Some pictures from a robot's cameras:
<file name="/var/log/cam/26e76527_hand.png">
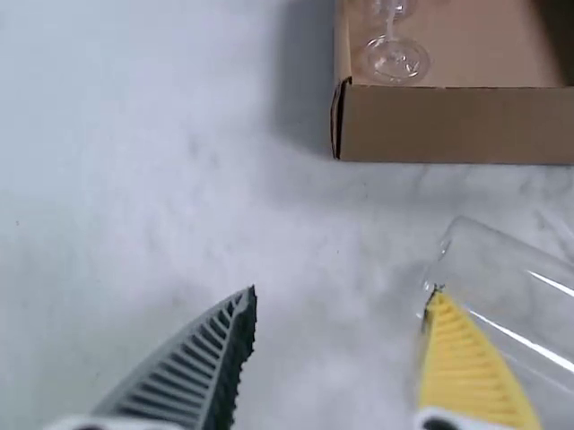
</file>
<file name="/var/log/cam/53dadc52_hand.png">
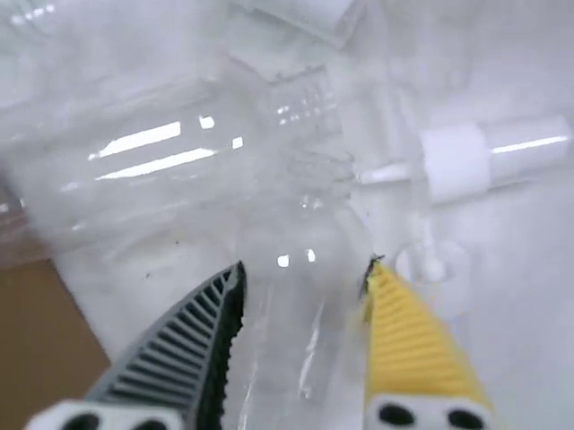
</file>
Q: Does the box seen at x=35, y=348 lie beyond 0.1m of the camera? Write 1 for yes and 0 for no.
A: 1
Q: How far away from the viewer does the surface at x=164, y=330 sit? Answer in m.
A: 0.099
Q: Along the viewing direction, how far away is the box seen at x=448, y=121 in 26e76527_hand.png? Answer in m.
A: 0.184
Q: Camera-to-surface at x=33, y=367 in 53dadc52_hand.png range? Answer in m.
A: 0.133
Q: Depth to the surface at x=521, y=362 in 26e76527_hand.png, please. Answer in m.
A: 0.155
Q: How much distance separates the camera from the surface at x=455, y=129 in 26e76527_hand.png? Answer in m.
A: 0.187
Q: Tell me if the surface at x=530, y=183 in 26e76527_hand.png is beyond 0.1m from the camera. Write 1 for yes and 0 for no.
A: 1
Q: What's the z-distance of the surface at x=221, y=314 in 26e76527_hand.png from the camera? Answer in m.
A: 0.108
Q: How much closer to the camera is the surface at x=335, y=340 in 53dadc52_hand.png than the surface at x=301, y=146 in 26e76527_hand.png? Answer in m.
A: 0.042
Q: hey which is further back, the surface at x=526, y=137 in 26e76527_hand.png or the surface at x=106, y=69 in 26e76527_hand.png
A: surface at x=106, y=69 in 26e76527_hand.png
